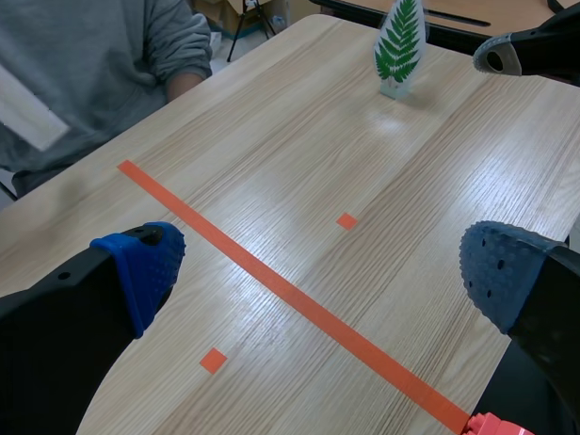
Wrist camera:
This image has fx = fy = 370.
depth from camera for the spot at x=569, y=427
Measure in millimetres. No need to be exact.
296 mm
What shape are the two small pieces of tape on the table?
Roughly square
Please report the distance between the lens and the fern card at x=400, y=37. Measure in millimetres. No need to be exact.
536 mm
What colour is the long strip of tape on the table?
Orange-red
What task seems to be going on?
The task isn't clear, but robot grippers are held open over a table marked with tape.
